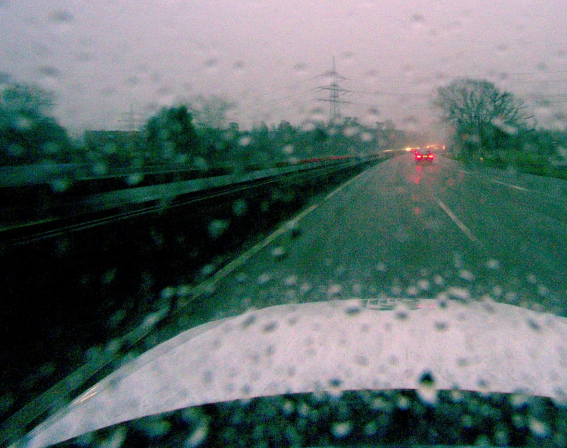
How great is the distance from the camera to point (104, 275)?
18.5 feet

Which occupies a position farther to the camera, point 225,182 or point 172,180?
point 225,182

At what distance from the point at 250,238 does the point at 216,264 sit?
1.25 metres

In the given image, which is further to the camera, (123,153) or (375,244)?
(123,153)

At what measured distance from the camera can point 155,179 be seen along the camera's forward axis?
6.50 meters

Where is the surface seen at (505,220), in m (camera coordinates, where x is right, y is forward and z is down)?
(4.82, 7.97, 0.03)

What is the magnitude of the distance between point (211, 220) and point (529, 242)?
6.37 meters

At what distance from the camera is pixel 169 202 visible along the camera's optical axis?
7778 millimetres

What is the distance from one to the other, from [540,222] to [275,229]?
5452 millimetres

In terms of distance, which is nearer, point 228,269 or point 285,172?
point 228,269

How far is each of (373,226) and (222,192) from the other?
3403mm

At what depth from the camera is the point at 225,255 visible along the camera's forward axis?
6551 millimetres

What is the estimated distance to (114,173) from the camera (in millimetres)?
5820

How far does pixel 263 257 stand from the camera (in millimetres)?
6166

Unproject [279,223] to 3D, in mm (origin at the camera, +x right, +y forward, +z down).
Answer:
(-42, 8810, -16)

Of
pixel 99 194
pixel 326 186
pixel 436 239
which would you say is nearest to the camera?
pixel 99 194

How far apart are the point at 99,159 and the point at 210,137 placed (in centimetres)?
1518

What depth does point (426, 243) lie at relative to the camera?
21.0 ft

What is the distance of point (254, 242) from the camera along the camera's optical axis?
6.99 meters

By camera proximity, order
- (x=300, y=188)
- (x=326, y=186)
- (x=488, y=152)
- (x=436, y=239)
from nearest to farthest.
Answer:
(x=436, y=239) < (x=300, y=188) < (x=326, y=186) < (x=488, y=152)

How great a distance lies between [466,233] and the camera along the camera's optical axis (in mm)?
7001

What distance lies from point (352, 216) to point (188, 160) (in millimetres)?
38840

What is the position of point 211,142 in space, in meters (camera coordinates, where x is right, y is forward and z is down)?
(-8.11, 48.34, -9.45)
